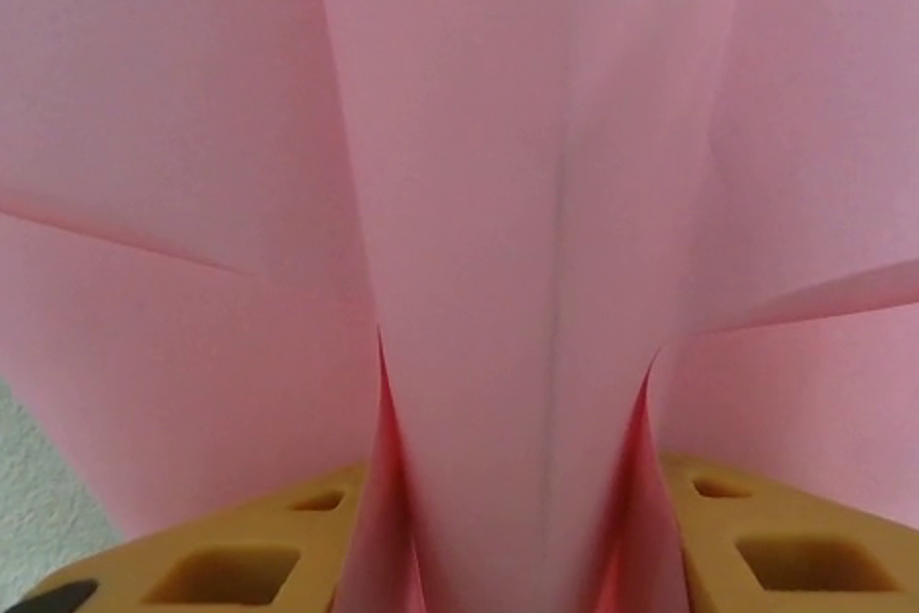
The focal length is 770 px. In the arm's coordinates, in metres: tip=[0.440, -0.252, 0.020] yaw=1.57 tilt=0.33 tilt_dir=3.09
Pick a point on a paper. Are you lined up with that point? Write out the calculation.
Paper: at (539, 65)
Where the gripper would land: (513, 488)
Error right in the image ≈ 0.002 m
Error up in the image ≈ 0.050 m
Image right, in the arm's axes = (cos(yaw), sin(yaw)) = (cos(1.57), sin(1.57)) = (0.001, 1.000)
Image up, in the arm's axes = (-sin(yaw), cos(yaw)) = (-1.000, 0.001)
Move = error right · image right + error up · image up = 0.002 · (0.001, 1.000) + 0.050 · (-1.000, 0.001) = (-0.050, 0.002) m
New position = tip + move = (0.440, -0.252) + (-0.050, 0.002) = (0.390, -0.250) m
Distance to move = √((-0.050)² + 0.002²) = 0.050 m
Lined up (within 0.02 m)? 0.050 ≥ 0.02, so no
